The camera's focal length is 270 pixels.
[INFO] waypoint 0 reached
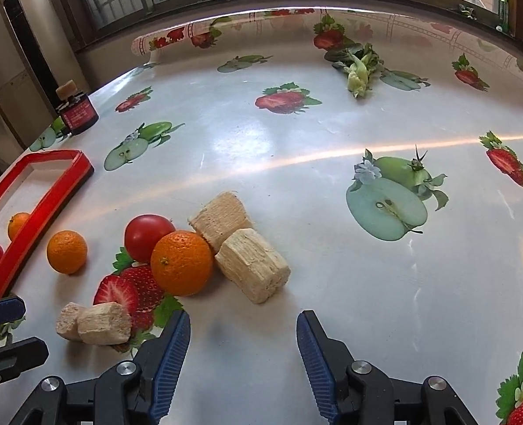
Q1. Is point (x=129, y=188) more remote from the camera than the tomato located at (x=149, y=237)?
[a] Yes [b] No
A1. [a] Yes

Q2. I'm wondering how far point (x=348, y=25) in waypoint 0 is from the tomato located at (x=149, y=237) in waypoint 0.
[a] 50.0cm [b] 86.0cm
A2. [a] 50.0cm

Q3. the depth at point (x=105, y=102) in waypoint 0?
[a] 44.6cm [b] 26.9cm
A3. [a] 44.6cm

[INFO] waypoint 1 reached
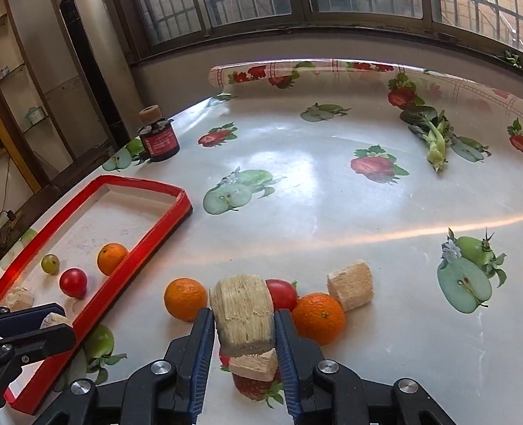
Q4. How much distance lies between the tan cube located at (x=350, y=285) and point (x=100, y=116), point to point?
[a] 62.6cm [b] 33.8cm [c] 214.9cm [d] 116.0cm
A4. [c] 214.9cm

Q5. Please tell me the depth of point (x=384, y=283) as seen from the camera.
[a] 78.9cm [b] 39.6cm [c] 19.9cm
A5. [c] 19.9cm

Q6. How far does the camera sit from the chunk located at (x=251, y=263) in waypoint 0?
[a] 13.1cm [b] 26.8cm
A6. [a] 13.1cm

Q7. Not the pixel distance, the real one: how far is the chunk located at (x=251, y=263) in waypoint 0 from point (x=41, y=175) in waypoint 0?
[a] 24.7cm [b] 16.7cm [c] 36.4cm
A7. [c] 36.4cm

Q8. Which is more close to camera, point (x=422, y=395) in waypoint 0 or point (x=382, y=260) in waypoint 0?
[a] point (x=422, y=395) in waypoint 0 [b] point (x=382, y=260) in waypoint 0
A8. [a] point (x=422, y=395) in waypoint 0

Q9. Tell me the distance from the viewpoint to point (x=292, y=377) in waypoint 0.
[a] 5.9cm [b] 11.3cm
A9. [b] 11.3cm

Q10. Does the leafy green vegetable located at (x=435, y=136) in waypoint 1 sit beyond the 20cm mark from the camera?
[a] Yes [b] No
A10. [a] Yes

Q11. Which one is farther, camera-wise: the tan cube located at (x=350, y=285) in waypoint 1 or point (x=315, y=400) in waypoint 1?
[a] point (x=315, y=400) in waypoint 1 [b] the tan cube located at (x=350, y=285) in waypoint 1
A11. [b] the tan cube located at (x=350, y=285) in waypoint 1

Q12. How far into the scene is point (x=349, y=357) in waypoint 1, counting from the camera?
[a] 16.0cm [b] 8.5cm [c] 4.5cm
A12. [a] 16.0cm

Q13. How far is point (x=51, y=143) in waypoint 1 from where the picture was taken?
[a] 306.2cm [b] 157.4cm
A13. [b] 157.4cm

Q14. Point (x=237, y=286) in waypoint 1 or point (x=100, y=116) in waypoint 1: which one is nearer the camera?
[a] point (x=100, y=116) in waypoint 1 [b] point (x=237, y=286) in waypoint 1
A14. [b] point (x=237, y=286) in waypoint 1

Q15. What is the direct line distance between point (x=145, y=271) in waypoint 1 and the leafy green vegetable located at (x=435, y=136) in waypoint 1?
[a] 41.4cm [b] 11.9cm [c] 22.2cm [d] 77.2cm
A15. [a] 41.4cm

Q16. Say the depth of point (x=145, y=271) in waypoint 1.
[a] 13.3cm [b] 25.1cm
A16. [b] 25.1cm

